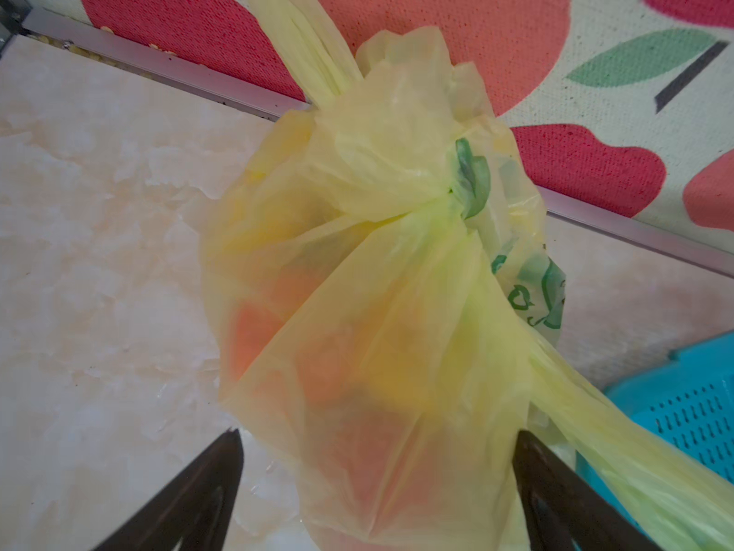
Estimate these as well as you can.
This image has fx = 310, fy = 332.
Input: Need the farther of the spot at pixel [70, 521] and the spot at pixel [206, 93] from the camera. Format: JSON
Output: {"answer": "spot at pixel [206, 93]"}
Input: Need depth of the spot at pixel [154, 144] from the camera. Use meters. Format: JSON
Output: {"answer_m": 0.233}
Input: What's the z-distance of the spot at pixel [682, 270] from the camera? Use meters. Format: JSON
Output: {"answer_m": 0.270}
Input: Between the spot at pixel [663, 240] and the spot at pixel [634, 347], which is at greater depth? Format: JSON
Output: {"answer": "spot at pixel [663, 240]"}
